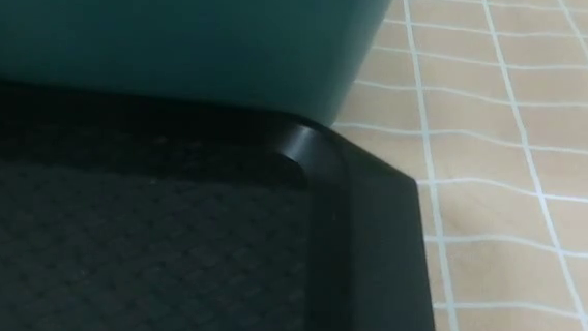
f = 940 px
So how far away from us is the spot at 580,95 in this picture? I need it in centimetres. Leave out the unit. 46.0
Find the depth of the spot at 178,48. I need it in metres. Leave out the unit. 0.372
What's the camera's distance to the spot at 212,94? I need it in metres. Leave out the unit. 0.391
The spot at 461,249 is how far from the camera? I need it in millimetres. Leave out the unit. 347
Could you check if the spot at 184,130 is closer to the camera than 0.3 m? no
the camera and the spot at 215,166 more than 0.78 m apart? no
